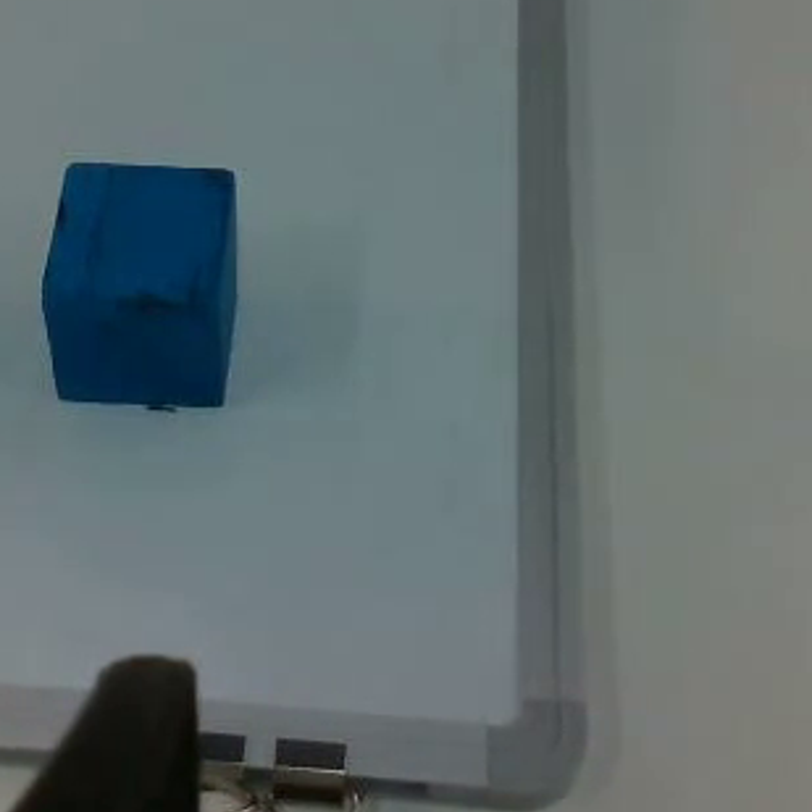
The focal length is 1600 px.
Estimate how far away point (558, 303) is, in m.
0.483
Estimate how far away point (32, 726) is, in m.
0.400
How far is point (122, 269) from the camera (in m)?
0.427
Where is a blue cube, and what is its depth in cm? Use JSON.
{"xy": [143, 261], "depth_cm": 42.9}
